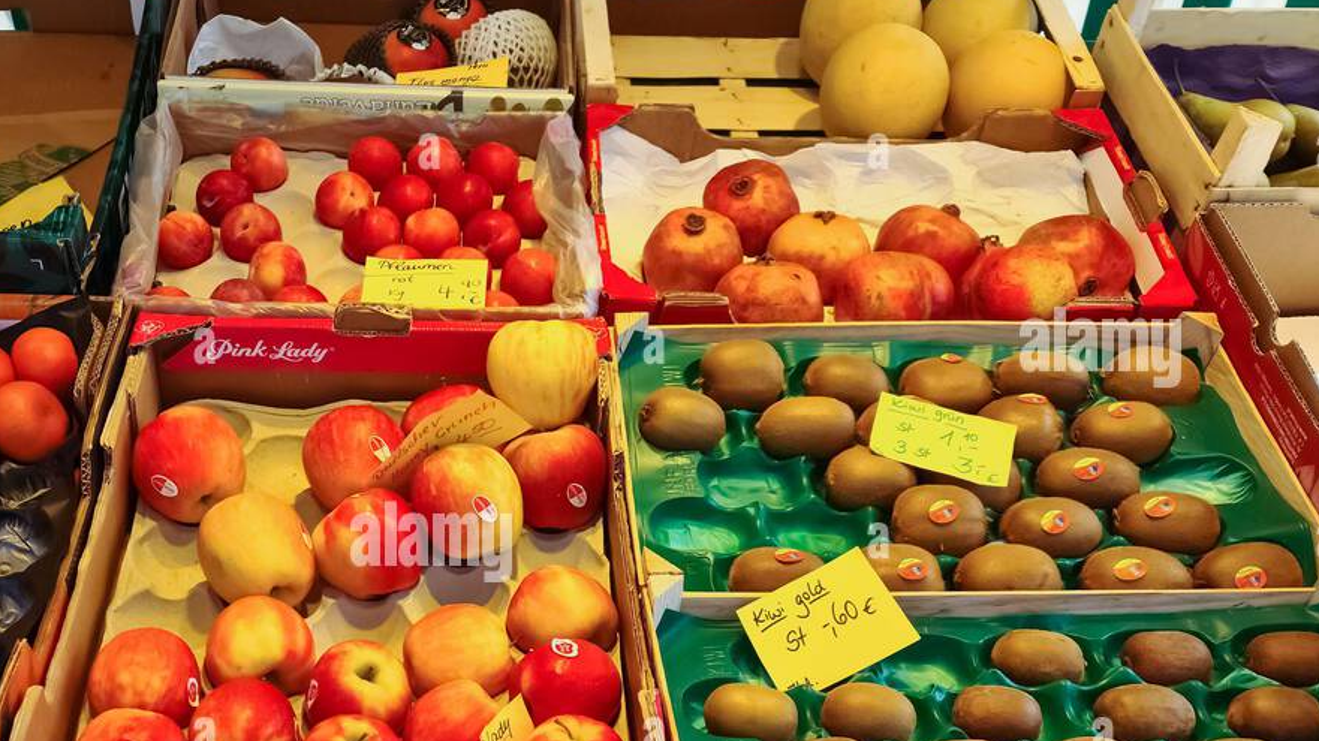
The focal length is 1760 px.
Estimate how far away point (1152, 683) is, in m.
0.982
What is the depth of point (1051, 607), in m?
1.022
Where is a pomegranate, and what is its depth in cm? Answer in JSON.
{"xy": [1087, 252], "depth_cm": 123.9}
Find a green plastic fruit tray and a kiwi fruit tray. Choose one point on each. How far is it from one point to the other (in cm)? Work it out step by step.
Green plastic fruit tray: pixel (807, 521), depth ≈ 109.7 cm
Kiwi fruit tray: pixel (937, 514), depth ≈ 106.3 cm
Gap across the image ≈ 7.2 cm
Depth gap = 109.7 - 106.3 = 3.4 cm
Total distance = √(gap across the image² + depth gap²) = √(7.2² + 3.4²) = 8.0 cm
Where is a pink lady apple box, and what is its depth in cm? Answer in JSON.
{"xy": [160, 566], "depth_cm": 113.9}
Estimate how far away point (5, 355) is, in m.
1.151
